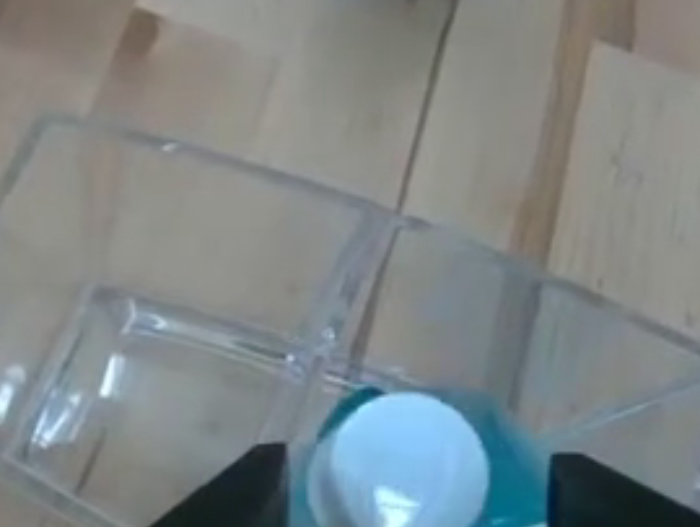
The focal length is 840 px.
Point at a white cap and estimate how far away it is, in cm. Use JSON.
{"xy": [397, 476], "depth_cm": 11.2}
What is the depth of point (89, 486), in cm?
19.4
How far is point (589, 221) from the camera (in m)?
0.241
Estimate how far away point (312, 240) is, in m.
0.222
